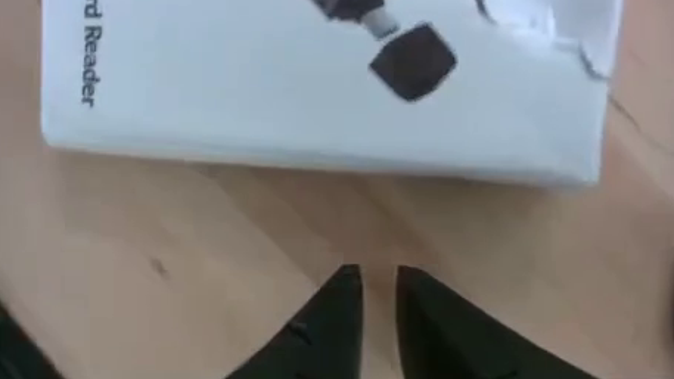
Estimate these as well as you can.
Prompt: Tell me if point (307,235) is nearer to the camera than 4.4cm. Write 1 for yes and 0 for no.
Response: 0

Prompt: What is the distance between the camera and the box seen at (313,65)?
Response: around 8.2cm

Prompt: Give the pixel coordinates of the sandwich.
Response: no sandwich in view

